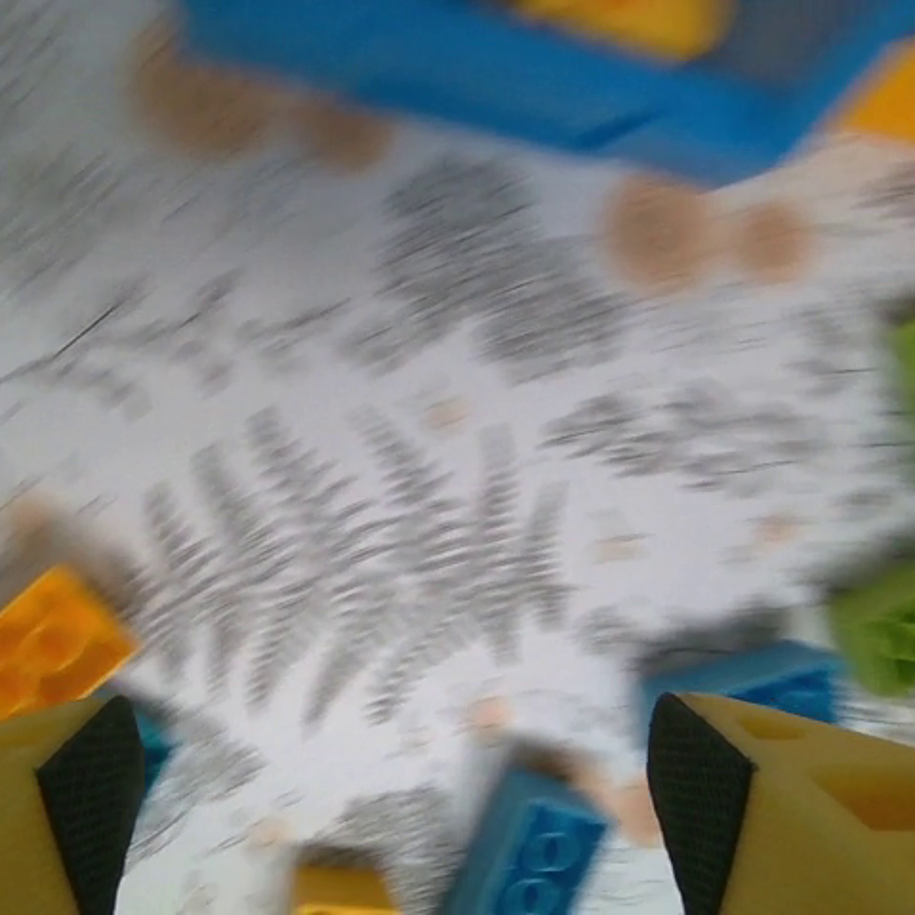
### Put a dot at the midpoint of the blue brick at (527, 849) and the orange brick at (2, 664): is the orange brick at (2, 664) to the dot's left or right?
left

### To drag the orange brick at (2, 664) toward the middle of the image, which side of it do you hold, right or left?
right

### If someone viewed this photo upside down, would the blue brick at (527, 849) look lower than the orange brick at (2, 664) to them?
no

